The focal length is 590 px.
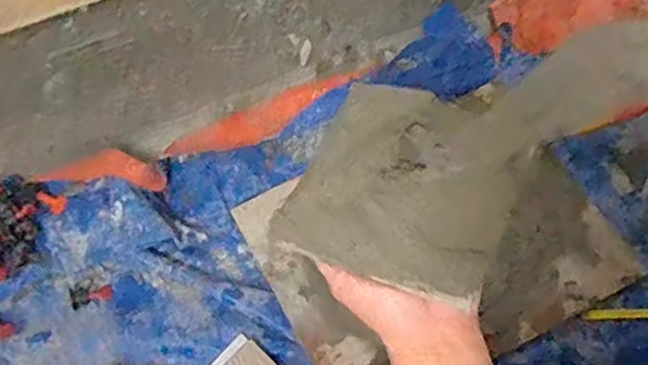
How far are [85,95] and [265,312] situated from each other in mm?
342

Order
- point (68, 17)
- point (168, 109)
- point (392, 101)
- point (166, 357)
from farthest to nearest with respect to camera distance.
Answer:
point (168, 109) → point (166, 357) → point (68, 17) → point (392, 101)

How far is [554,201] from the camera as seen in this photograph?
0.77 meters

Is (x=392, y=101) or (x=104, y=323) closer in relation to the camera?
(x=392, y=101)

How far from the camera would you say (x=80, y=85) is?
719 millimetres

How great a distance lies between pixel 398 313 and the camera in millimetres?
381

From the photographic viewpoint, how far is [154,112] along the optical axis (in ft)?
2.67

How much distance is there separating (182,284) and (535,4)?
633 mm

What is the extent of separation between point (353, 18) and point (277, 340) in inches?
17.06

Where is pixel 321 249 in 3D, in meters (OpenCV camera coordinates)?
(-0.002, 0.046, 0.397)

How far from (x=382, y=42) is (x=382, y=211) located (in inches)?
21.72

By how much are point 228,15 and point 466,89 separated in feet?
1.16

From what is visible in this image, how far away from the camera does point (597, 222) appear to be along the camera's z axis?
0.77 meters

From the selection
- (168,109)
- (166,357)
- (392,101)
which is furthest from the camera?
(168,109)

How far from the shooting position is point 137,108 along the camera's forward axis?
79.0 cm

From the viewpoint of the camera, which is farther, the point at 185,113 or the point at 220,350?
the point at 185,113

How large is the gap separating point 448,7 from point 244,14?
30.1cm

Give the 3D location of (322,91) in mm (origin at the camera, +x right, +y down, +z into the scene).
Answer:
(-2, -125, 855)

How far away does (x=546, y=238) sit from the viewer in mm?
742

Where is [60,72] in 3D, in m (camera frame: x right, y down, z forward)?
(-0.299, -0.122, 0.695)

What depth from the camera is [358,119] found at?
442 mm

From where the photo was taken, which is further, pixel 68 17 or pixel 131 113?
pixel 131 113

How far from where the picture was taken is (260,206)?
31.08 inches
